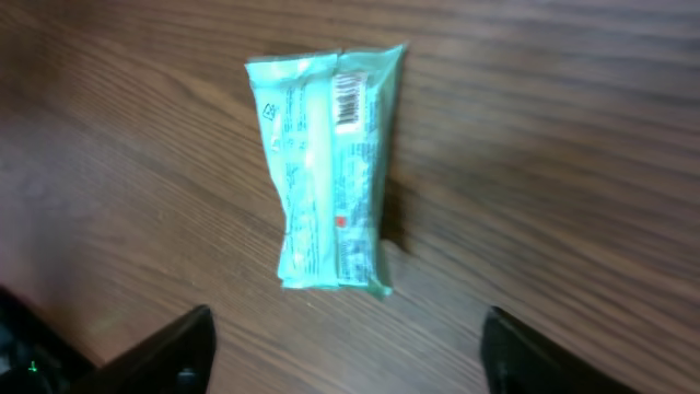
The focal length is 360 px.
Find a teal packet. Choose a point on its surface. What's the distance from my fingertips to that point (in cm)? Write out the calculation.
Where the fingertips would meet: pixel (346, 325), depth: about 9.5 cm
Teal packet: pixel (324, 93), depth: about 16.5 cm
Ahead = object depth - fingertip depth = 16.5 - 9.5 = 7.0 cm
Right of the fingertips: about -1.0 cm
Down from the fingertips: about -8.2 cm
Total distance = sqrt(ahead^2 + right^2 + down^2) = sqrt(7.0^2 + (-1.0)^2 + (-8.2)^2) = 10.8 cm
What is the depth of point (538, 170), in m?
0.162
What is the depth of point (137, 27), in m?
0.241
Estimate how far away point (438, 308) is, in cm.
20.1
